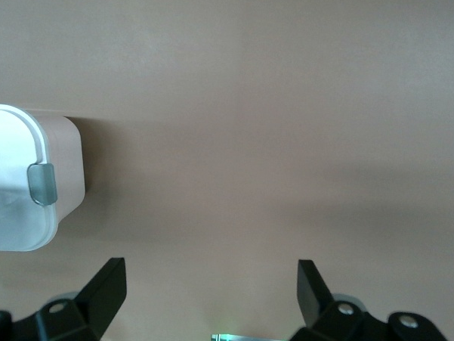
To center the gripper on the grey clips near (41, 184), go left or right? left
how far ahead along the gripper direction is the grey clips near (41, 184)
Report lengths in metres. 0.284 metres.
